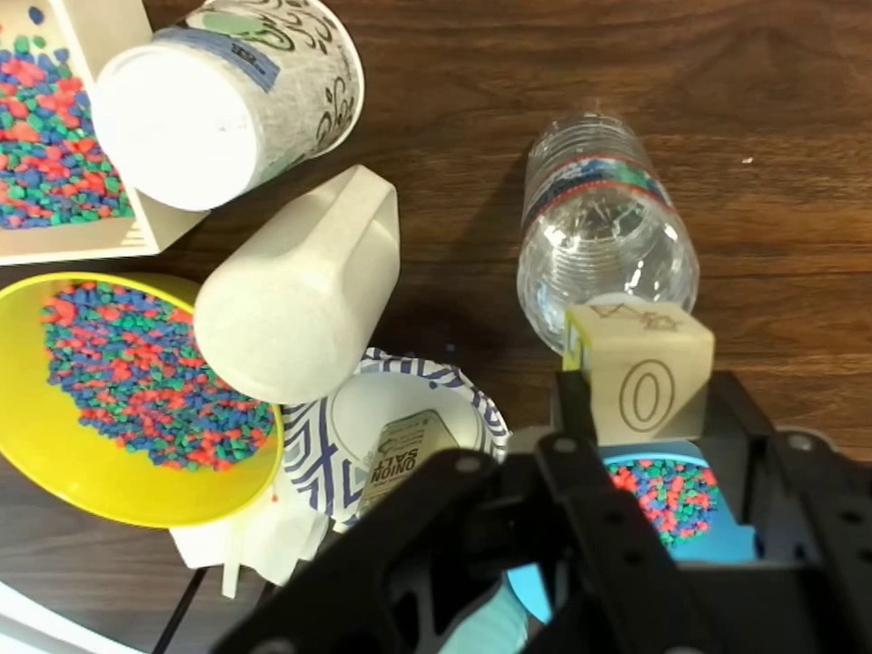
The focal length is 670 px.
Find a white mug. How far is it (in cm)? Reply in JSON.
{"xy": [299, 291], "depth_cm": 29.4}
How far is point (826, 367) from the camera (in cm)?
42.8
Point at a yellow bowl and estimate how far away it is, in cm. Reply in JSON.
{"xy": [123, 400], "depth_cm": 42.7}
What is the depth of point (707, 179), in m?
0.37
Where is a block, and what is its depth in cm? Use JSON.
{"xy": [646, 377], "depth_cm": 15.8}
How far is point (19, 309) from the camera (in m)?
0.36
